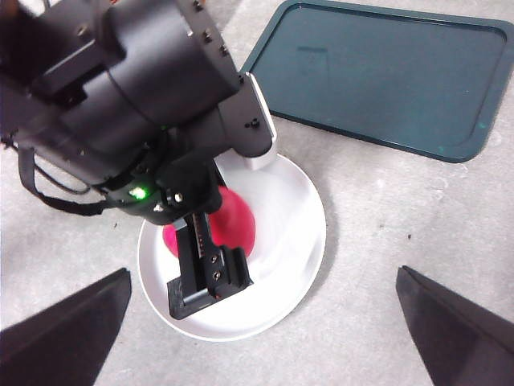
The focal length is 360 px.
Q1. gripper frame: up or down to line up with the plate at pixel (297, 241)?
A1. To aim directly at the plate at pixel (297, 241), the end effector must shift, in its own frame, down.

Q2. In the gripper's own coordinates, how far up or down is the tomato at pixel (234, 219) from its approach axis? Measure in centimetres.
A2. For the arm to point straight at the tomato at pixel (234, 219), its up/down shift in the gripper's own frame is 5.8 centimetres down.

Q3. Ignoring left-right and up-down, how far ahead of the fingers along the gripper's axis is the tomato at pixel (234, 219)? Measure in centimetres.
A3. About 16.7 centimetres.

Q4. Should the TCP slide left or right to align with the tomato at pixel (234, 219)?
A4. Going by the photo, left.

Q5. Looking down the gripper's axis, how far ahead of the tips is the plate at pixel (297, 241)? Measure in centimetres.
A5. 18.5 centimetres in the pointing direction.

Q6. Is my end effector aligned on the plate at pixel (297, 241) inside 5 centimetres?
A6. No.

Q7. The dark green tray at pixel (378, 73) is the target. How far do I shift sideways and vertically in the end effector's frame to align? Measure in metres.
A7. To line the gripper up with the dark green tray at pixel (378, 73) in its own frame, it should move 0.120 metres right and 0.050 metres up.

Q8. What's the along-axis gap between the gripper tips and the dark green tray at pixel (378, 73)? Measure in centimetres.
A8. That'd be 29.6 centimetres.

